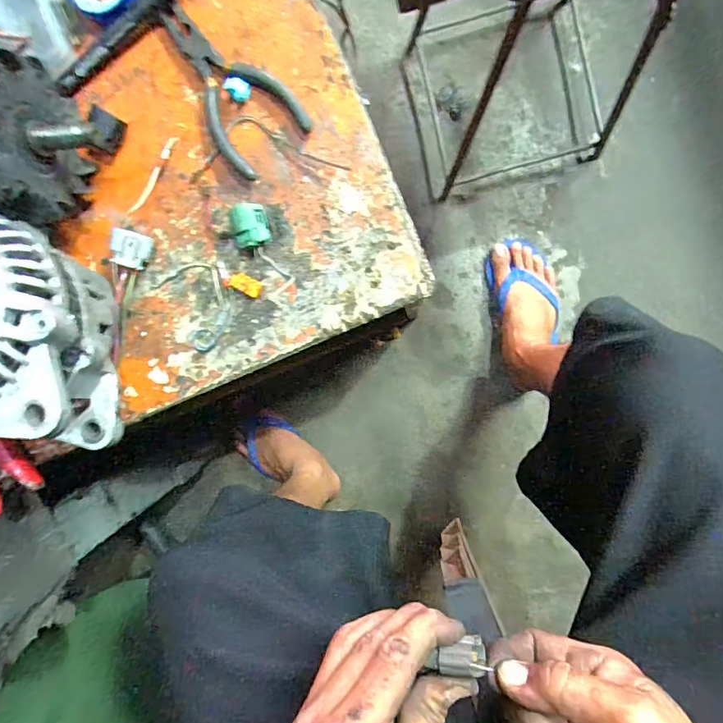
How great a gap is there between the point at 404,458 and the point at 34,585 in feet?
1.921

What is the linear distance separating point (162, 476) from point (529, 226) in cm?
71.6

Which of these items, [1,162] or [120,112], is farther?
[120,112]

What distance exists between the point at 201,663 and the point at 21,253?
86.1 cm

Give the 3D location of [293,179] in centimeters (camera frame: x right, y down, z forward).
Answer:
(-5.1, -13.7, 36.1)

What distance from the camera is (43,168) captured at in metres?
0.332

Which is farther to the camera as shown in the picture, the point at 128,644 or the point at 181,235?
the point at 128,644

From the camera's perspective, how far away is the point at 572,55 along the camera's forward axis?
2.606 feet

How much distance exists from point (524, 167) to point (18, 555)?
34.38 inches

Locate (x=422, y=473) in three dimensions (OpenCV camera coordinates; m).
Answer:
(0.114, 0.211, 0.870)

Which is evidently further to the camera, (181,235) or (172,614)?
(172,614)

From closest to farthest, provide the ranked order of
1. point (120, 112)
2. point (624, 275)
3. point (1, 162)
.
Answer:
point (1, 162) → point (120, 112) → point (624, 275)

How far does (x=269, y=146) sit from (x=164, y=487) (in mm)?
522

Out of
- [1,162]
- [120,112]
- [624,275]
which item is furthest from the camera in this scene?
[624,275]

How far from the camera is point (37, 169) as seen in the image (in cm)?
32.6

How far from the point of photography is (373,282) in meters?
0.359

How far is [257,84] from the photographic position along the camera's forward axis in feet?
1.175

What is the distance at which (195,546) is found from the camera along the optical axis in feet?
2.896

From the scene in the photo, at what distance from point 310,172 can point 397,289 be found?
0.109 m

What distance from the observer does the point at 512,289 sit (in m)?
0.766

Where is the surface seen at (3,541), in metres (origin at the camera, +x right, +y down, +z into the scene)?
(-0.326, 0.164, 0.424)

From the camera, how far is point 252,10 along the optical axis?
0.357m

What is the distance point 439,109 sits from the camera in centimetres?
81.3
